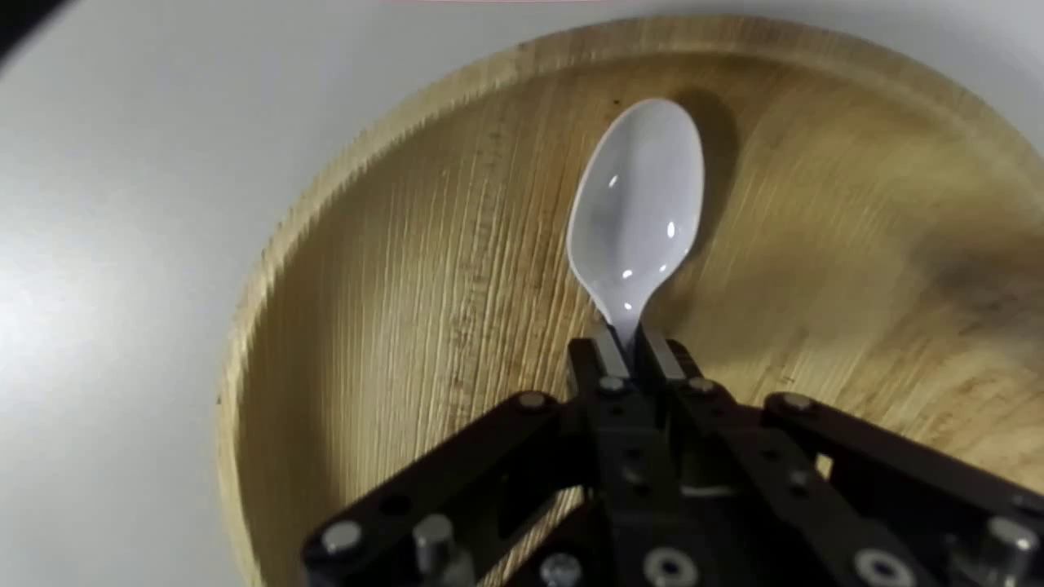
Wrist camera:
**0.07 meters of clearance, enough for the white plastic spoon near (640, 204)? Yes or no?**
Yes.

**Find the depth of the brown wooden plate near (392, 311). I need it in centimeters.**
17.2 centimeters.

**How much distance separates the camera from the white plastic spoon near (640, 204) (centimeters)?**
15.4 centimeters.

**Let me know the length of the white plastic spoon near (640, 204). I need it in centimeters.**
5.6 centimeters.

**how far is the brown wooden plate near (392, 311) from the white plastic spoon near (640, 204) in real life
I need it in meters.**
0.081 meters.

